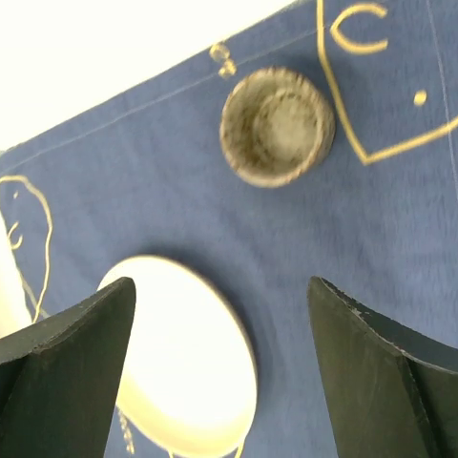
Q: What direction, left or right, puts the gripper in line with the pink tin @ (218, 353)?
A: I don't see the pink tin anywhere in the frame.
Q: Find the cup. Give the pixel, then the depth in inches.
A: (278, 127), 10.6 inches
